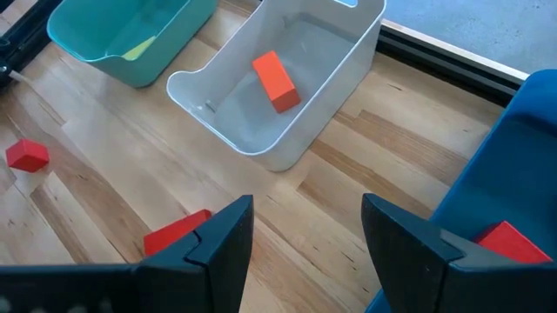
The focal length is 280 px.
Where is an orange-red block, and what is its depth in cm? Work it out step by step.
Position in the image: (275, 79)
Edges: (263, 55), (290, 108)
Apparent size = √((290 − 263)² + (108 − 55)²) = 59 px
Physical size ≈ 6.7 cm
Distance = focal length × physical size ÷ apparent size = 280 × 6.7 ÷ 59 = 31.8 cm
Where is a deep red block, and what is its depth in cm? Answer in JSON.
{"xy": [501, 239], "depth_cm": 21.0}
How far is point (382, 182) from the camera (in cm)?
27.8
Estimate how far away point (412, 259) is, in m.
0.070
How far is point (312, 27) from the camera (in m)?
0.359
